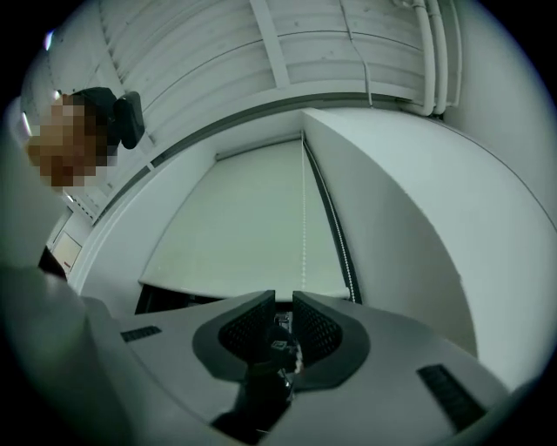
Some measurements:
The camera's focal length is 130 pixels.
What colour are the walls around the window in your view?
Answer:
The walls around the window are white.
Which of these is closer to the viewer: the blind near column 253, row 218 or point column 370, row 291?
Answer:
point column 370, row 291
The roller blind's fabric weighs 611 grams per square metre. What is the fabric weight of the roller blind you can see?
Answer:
611 grams per square metre
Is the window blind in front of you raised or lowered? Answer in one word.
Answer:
Lowered
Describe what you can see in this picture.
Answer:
A fisheye view looks up past a gripper at a window recess with a roller blind and a bead chain, under a ceiling with pipes, with a person whose face is pixelated at the left.
